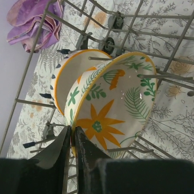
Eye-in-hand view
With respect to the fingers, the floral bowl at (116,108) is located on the right.
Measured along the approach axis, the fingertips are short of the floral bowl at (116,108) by 46 millimeters.
